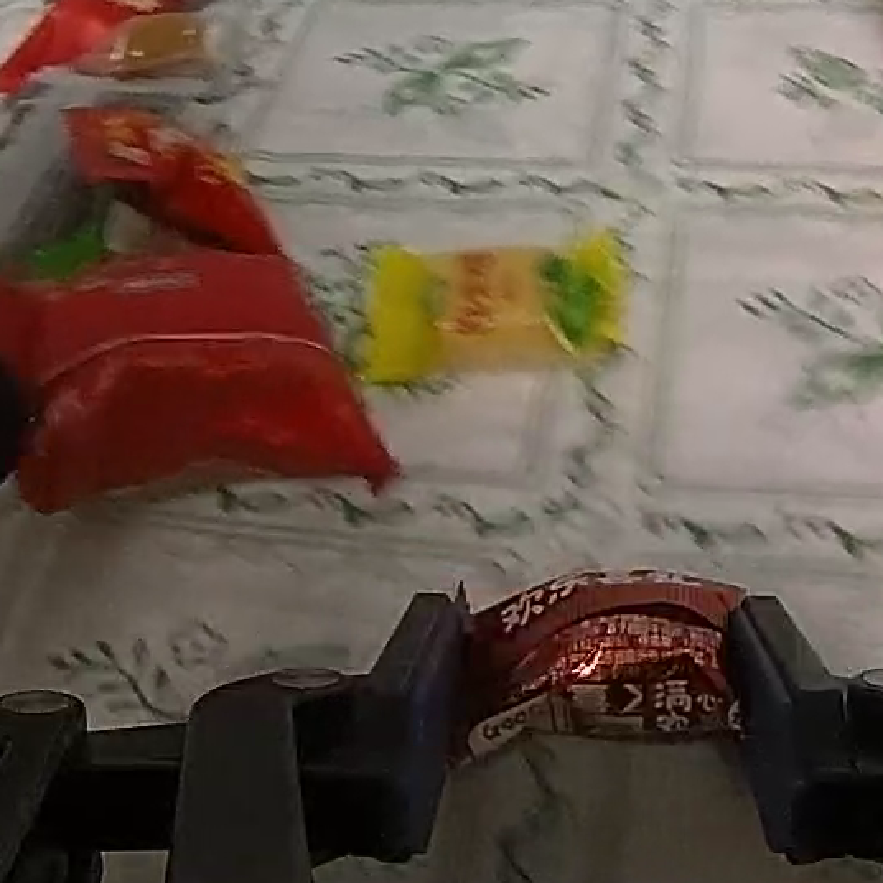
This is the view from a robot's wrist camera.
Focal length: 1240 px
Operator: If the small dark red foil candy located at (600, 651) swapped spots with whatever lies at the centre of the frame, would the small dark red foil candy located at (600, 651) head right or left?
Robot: Left.
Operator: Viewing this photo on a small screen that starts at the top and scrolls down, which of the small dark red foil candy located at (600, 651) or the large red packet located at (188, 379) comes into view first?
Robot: The large red packet.
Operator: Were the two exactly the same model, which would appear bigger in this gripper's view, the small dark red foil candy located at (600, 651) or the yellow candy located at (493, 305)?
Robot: The small dark red foil candy.
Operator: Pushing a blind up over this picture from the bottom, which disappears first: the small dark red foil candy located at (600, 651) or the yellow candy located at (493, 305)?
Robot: The small dark red foil candy.
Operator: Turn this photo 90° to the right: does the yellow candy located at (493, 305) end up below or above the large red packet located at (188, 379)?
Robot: Below.
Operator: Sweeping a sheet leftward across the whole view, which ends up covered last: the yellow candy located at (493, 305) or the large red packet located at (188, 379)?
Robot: The large red packet.
